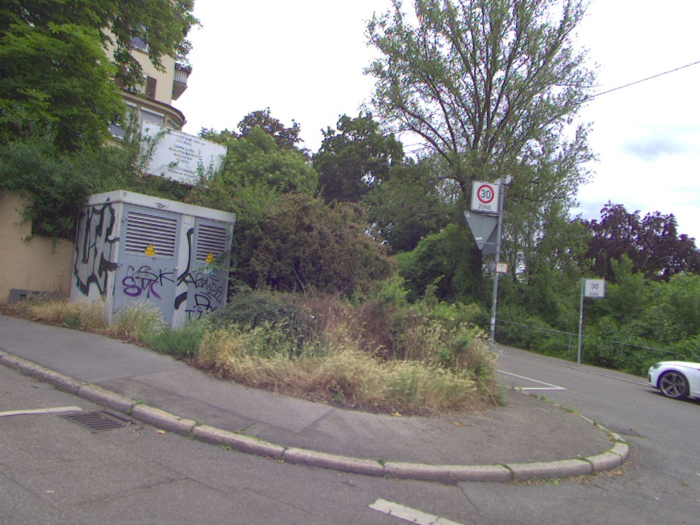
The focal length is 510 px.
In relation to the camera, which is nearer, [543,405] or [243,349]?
[243,349]

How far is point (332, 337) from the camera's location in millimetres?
7972

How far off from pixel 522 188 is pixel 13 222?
2005 cm

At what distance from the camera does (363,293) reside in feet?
32.5

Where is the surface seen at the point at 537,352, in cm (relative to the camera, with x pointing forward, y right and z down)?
(2044, 740, 344)

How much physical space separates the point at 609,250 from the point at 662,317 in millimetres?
18604

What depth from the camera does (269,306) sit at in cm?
797

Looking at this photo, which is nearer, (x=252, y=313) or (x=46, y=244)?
(x=252, y=313)

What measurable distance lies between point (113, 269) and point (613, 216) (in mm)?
37614

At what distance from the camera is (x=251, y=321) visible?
770 centimetres

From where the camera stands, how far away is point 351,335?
27.4 feet

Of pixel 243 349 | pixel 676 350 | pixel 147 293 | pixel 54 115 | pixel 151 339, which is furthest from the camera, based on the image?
pixel 676 350

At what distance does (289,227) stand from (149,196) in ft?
12.4

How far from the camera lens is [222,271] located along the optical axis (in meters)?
10.6

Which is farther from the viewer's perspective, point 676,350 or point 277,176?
point 676,350

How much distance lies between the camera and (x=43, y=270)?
1027 centimetres

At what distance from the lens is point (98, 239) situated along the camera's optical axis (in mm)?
9801

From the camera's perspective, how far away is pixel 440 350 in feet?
25.7

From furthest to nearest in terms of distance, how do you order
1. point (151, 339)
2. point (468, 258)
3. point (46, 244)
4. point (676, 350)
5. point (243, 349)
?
point (468, 258) > point (676, 350) > point (46, 244) > point (151, 339) > point (243, 349)

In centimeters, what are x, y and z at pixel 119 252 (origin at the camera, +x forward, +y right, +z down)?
(927, -424, -18)

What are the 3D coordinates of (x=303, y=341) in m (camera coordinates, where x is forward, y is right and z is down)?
(7.84, -0.73, 1.17)

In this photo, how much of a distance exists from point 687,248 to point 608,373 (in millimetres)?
21158

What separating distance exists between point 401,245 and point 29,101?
28.6 meters
